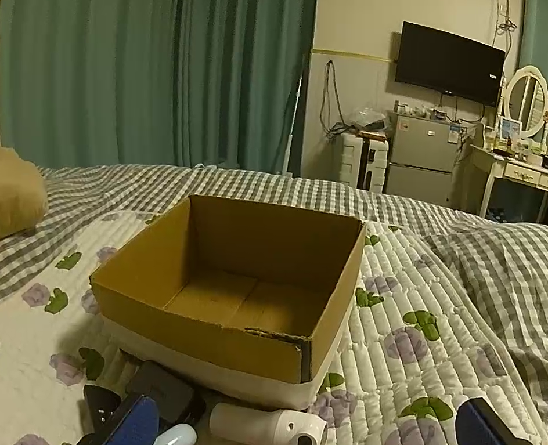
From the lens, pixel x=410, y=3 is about 1.98 metres away.
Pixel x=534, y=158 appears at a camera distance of 1.88 metres.
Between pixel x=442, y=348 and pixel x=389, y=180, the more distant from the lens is pixel x=389, y=180.
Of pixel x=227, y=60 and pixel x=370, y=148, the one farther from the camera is pixel x=227, y=60.
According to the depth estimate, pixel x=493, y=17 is 1.89 metres from the camera.
